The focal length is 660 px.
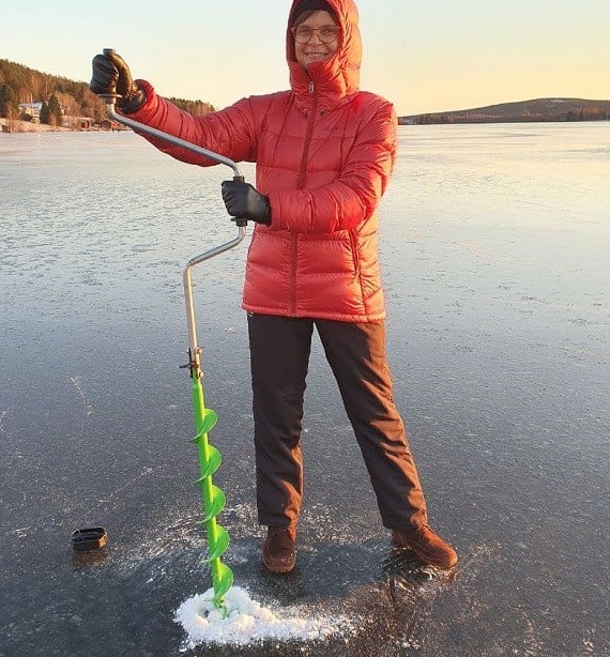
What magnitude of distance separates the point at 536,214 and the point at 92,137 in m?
47.1

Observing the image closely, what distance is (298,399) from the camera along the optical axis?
2595 millimetres

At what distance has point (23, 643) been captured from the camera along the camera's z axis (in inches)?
84.9

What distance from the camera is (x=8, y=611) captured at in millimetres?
2299

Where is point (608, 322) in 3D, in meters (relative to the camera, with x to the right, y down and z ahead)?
(2.44, -0.05, 5.28)

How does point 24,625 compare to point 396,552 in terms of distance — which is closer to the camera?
point 24,625

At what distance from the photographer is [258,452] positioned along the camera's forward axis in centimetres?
265

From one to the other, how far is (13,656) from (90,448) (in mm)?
1385

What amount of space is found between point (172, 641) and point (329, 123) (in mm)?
1841

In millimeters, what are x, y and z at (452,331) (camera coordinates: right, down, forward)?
(1148, 22, 5130)

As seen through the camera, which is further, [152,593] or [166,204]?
[166,204]

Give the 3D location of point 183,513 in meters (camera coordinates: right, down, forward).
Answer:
(-0.54, 0.82, 2.89)

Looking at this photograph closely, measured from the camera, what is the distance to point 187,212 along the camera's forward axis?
1094 cm

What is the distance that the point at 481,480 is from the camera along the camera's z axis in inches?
123

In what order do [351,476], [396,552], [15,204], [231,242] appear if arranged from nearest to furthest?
[231,242] → [396,552] → [351,476] → [15,204]

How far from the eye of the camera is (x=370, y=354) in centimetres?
246

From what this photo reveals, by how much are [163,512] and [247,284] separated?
114 centimetres

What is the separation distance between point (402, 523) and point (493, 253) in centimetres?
570

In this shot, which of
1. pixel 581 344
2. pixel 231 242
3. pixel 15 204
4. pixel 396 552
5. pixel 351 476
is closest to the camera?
pixel 231 242

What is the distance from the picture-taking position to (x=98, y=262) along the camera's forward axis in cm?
737

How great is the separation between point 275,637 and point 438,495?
3.76 feet

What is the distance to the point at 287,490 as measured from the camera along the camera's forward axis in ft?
8.62

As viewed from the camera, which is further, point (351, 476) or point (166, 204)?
point (166, 204)
